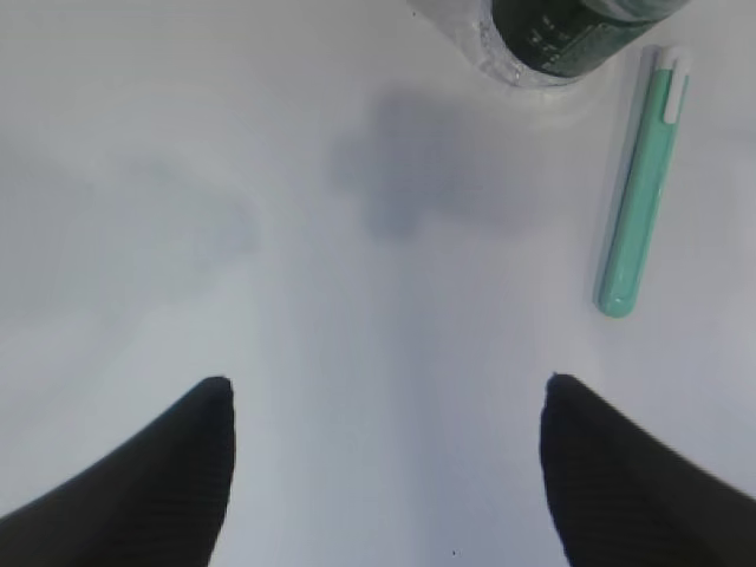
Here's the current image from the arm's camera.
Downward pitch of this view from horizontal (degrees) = 83
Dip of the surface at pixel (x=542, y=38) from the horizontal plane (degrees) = 89
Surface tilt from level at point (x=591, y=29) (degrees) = 88
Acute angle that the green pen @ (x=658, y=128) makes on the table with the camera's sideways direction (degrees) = 77
